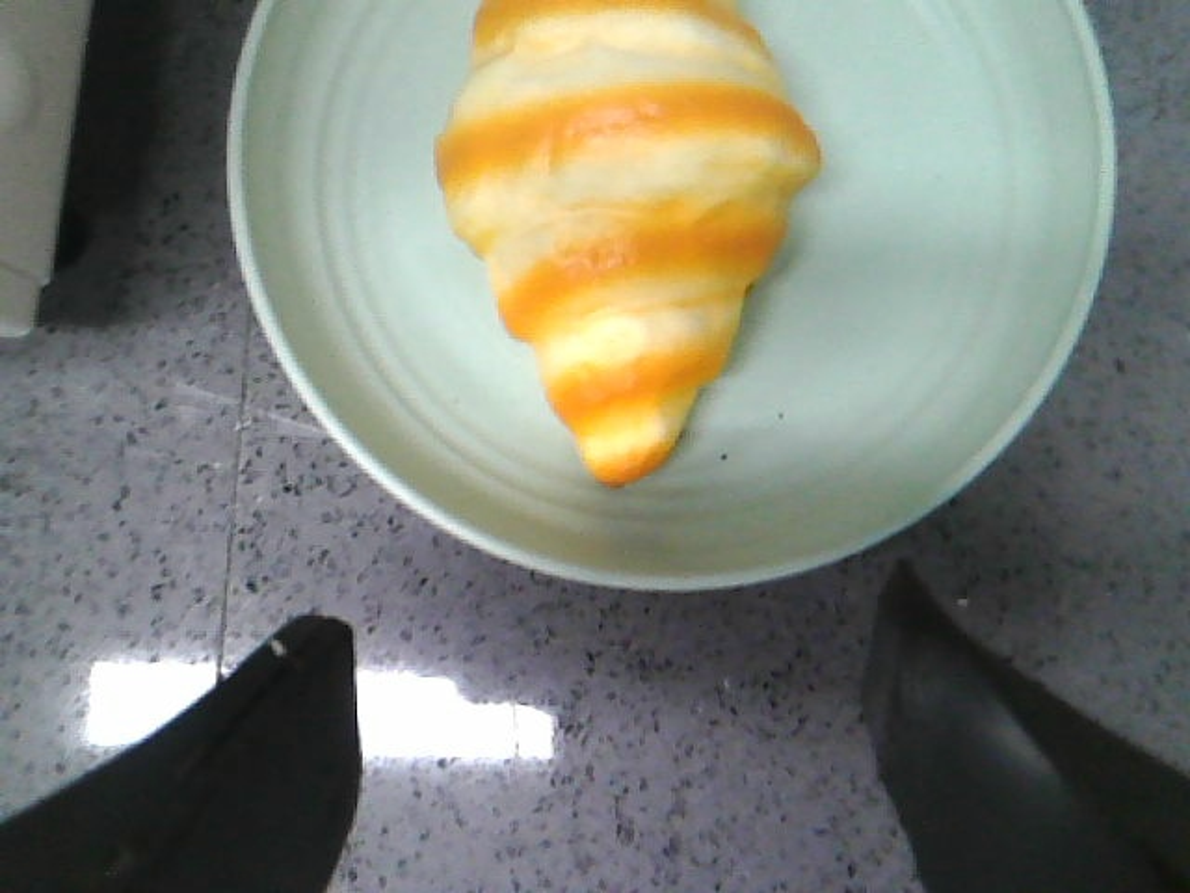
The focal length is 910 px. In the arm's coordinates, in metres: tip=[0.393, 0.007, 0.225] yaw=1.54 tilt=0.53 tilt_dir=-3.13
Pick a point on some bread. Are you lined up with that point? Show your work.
Bread: pixel (625, 149)
Going straight down, the gripper lands at: (622, 632)
Offset right in the picture ≈ 0.004 m
Offset up in the picture ≈ 0.095 m
Picture right, in the arm's axes = (cos(yaw), sin(yaw)) = (cos(1.54), sin(1.54)) = (0.031, 1.000)
Picture up, in the arm's axes = (-sin(yaw), cos(yaw)) = (-1.000, 0.031)
Move = offset right × picture right + offset up × picture up = 0.004 × (0.031, 1.000) + 0.095 × (-1.000, 0.031) = (-0.095, 0.007) m
New position = tip + move = (0.393, 0.007) + (-0.095, 0.007) = (0.298, 0.014) m
Length of the move = √((-0.095)² + 0.007²) = 0.095 m
Lined up (within 0.02 m)? 0.095 ≥ 0.02, so no
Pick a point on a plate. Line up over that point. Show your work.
Plate: pixel (915, 317)
Going straight down, the gripper lands at: (622, 632)
Offset right in the picture ≈ 0.073 m
Offset up in the picture ≈ 0.072 m
Picture right, in the arm's axes = (cos(yaw), sin(yaw)) = (cos(1.54), sin(1.54)) = (0.031, 1.000)
Picture up, in the arm's axes = (-sin(yaw), cos(yaw)) = (-1.000, 0.031)
Move = offset right × picture right + offset up × picture up = 0.073 × (0.031, 1.000) + 0.072 × (-1.000, 0.031) = (-0.070, 0.075) m
New position = tip + move = (0.393, 0.007) + (-0.070, 0.075) = (0.323, 0.082) m
Length of the move = √((-0.070)² + 0.075²) = 0.103 m
Already lined up (within 0.02 m)? 0.103 ≥ 0.02, so no
